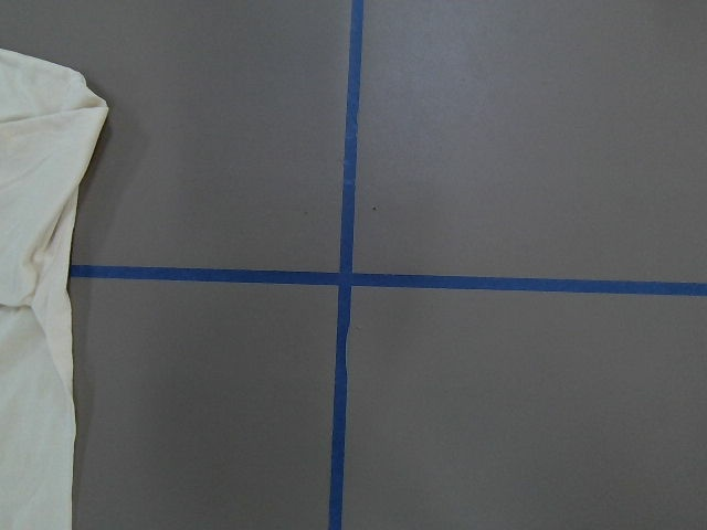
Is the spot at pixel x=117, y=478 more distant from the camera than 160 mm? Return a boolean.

True

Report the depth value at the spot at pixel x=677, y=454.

It's roughly 386 mm from the lens.

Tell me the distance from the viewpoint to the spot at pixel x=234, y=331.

Roughly 397 mm.

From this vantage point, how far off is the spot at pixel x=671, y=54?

Roughly 418 mm from the viewpoint.

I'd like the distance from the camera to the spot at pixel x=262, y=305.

Close to 399 mm.

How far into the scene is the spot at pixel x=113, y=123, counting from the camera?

Roughly 418 mm from the viewpoint.

